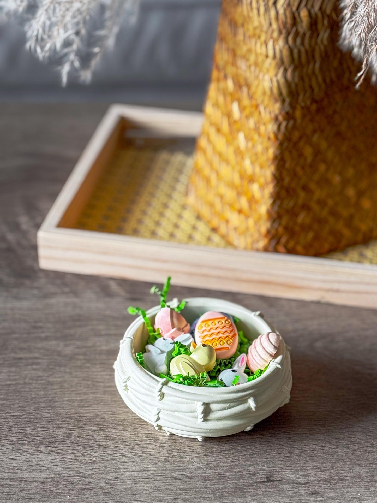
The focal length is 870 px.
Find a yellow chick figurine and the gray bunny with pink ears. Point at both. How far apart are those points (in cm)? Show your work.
Yellow chick figurine: pixel (194, 361), depth ≈ 55.3 cm
Gray bunny with pink ears: pixel (235, 372), depth ≈ 56.3 cm
Gap across the image ≈ 2.8 cm
Depth gap = 56.3 − 55.3 = 1.0 cm
Straight-line distance = √(gap across the image² + depth gap²) = √(2.8² + 1.0²) = 3.0 cm
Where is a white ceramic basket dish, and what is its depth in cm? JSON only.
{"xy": [203, 400], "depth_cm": 53.7}
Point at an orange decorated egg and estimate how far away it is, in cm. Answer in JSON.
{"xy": [217, 333], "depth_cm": 57.5}
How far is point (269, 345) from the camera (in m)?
0.564
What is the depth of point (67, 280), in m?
0.735
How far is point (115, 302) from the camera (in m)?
0.711
